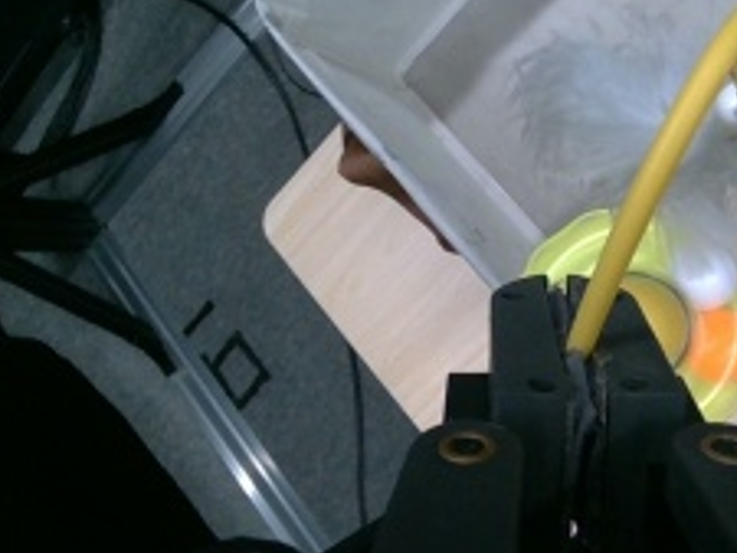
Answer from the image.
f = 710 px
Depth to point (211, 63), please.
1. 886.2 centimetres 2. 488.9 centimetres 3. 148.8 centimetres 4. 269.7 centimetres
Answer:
3. 148.8 centimetres
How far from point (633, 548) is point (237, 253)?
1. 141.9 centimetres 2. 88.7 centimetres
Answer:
1. 141.9 centimetres
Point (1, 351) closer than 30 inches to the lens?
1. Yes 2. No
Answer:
2. No
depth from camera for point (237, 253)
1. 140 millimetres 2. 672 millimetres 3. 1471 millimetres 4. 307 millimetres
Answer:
3. 1471 millimetres
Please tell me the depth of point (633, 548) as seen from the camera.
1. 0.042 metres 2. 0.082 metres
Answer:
2. 0.082 metres
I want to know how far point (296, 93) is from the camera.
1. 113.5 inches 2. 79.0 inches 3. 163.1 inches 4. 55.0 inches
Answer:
4. 55.0 inches
